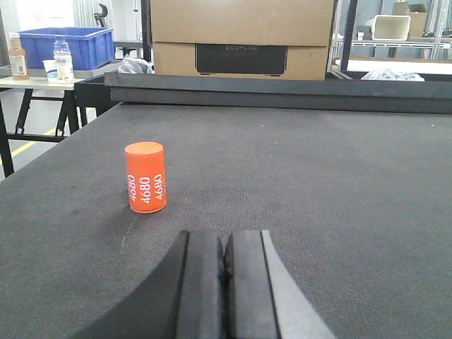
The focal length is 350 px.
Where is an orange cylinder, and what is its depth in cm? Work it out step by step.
Location: (144, 176)
Opposite edges: (143, 141), (150, 213)
Size in pixels = √((150 - 143)² + (213 - 141)²) = 72 px
Actual size ≈ 9.0 cm
Distance = focal length · actual size / size in pixels = 350 · 9.0 / 72 = 43.8 cm
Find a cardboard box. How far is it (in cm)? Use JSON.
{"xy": [240, 35], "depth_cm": 90.7}
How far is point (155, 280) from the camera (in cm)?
8.6
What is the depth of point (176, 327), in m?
0.070
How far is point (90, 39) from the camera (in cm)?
156.7
